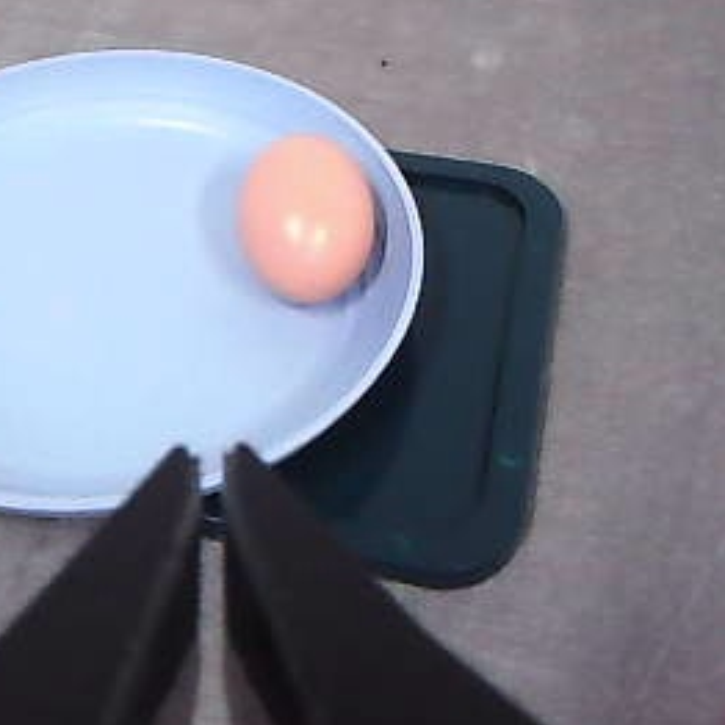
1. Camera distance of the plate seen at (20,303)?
About 40.3 cm.
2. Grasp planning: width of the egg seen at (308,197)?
About 4.1 cm.
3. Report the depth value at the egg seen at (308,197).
About 38.0 cm.
